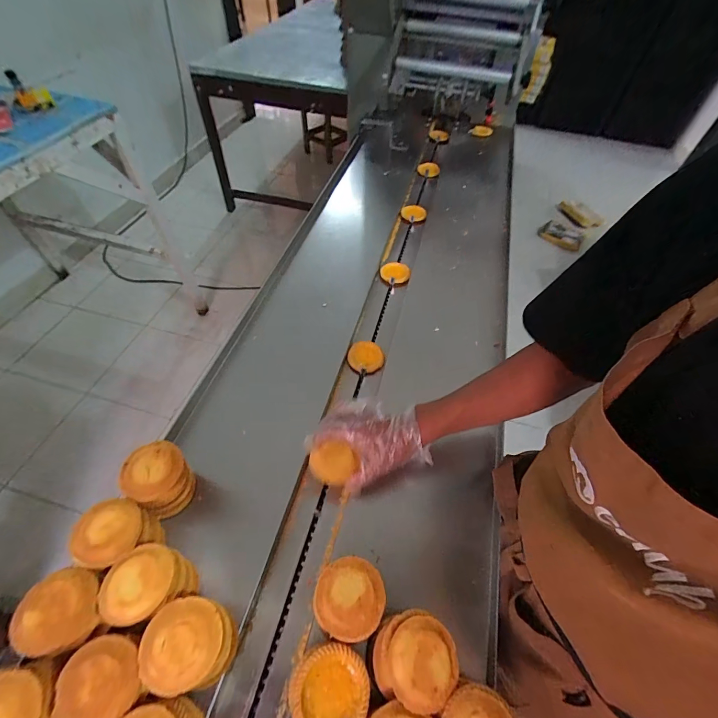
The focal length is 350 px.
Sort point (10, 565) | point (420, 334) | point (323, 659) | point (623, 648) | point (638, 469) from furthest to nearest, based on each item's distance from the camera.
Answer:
point (10, 565) > point (420, 334) > point (323, 659) > point (623, 648) > point (638, 469)

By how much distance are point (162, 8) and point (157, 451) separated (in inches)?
90.50

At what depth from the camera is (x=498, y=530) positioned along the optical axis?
1.456ft

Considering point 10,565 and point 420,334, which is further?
point 10,565

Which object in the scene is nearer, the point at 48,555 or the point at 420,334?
the point at 420,334

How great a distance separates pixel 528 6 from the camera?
108.2 cm

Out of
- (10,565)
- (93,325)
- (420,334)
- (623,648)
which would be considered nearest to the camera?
(623,648)

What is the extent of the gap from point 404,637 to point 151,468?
345 mm

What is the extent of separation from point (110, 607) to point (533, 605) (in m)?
0.44

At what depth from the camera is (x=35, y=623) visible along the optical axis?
0.35 meters

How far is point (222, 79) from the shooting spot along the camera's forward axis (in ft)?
4.86

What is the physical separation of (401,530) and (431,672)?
430 mm

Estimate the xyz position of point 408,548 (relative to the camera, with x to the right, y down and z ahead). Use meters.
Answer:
(0.107, 0.404, 0.750)

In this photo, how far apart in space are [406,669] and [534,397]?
0.33 m

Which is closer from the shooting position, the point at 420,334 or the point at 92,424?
the point at 420,334

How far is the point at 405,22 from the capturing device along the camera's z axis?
3.703ft

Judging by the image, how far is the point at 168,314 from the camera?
1.71 m

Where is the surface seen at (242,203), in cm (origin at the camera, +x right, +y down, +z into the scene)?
(-69.3, -92.9, 211.6)

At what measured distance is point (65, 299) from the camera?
1.77 metres

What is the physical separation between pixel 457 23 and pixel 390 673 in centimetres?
147.5

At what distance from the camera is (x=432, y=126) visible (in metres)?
1.32

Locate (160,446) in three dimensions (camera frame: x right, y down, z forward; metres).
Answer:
(-0.253, 0.111, 0.455)

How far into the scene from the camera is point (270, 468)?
2.696 feet
